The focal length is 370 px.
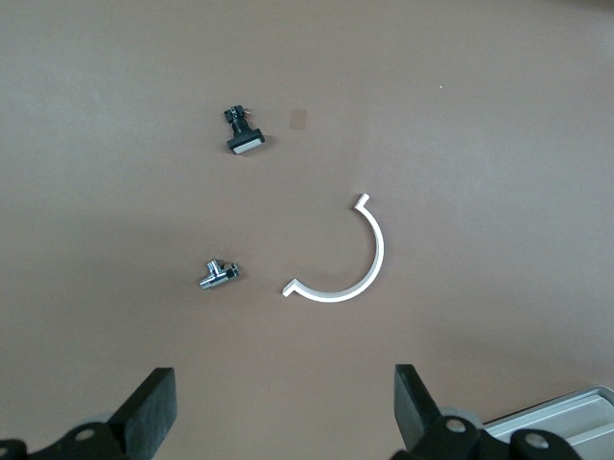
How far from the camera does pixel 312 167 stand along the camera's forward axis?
0.55 meters

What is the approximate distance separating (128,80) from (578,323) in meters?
0.78

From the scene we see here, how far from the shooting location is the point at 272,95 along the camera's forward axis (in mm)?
538

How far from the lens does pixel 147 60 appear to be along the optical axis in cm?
52.9

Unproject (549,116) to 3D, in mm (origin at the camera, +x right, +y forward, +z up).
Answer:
(355, 547, 175)

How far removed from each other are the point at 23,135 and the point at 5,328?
29.8 cm

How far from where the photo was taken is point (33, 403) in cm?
59.0

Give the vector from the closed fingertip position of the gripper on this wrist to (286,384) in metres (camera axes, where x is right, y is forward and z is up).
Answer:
(-0.027, 0.430, -0.180)

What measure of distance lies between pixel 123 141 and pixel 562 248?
0.69 meters

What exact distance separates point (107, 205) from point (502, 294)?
621 mm

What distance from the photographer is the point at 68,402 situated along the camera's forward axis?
59.1cm

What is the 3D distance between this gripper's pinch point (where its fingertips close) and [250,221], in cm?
41.2

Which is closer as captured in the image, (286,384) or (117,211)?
(117,211)

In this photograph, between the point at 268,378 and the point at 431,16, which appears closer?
the point at 431,16

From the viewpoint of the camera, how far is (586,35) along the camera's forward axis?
20.97 inches

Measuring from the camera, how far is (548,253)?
57.3cm

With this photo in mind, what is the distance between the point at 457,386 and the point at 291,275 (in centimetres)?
32.6

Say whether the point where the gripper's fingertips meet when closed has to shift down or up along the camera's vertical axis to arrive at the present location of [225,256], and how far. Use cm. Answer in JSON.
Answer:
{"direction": "up", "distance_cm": 2.8}

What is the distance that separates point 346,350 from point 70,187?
1.603ft

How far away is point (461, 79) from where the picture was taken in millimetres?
538

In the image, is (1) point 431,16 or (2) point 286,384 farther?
(2) point 286,384

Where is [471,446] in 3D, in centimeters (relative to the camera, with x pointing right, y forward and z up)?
(4.2, 9.6, -5.5)

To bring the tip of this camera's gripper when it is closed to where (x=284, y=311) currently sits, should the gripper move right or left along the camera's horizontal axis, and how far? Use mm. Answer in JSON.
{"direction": "left", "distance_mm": 29}

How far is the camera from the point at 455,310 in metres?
0.58

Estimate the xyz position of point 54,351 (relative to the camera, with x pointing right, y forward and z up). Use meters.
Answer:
(-0.403, 0.581, -0.185)
